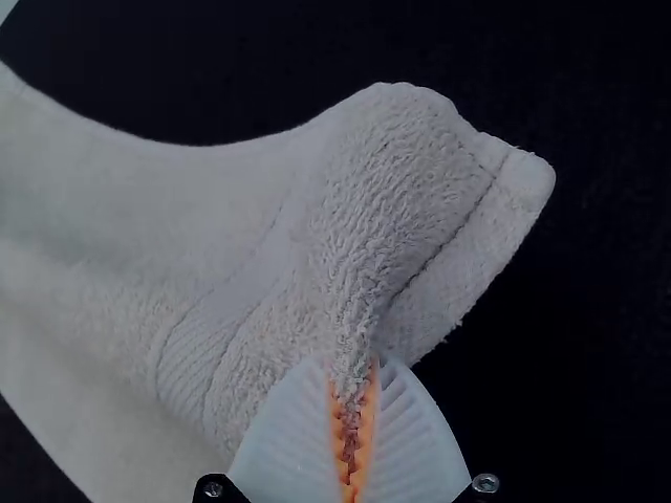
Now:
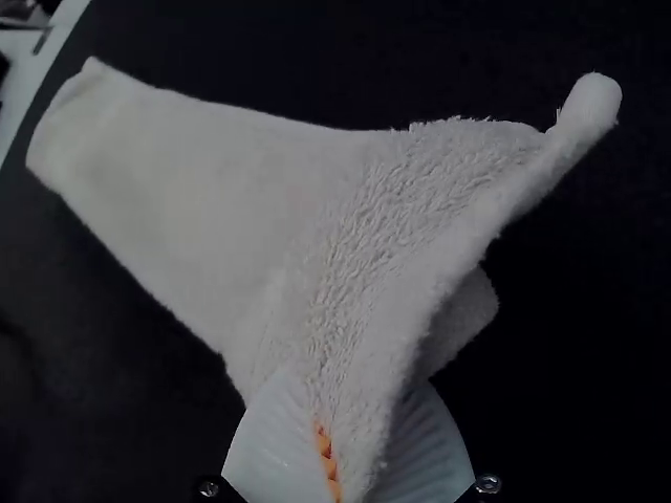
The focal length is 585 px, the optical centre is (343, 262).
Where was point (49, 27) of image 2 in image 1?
out of view
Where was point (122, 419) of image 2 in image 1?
out of view
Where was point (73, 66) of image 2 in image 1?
out of view
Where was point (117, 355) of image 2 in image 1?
out of view
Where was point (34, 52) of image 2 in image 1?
out of view
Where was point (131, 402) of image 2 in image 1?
out of view
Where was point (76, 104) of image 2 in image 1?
out of view
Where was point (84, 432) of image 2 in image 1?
out of view
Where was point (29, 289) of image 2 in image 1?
out of view
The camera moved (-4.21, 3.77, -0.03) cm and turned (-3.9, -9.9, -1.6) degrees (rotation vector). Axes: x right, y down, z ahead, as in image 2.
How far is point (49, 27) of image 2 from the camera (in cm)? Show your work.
Same point in image 1: out of view, so can't triangulate
Estimated depth ≈ 64.5 cm
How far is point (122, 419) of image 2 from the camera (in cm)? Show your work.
Same point in image 1: out of view, so can't triangulate
Estimated depth ≈ 28.7 cm
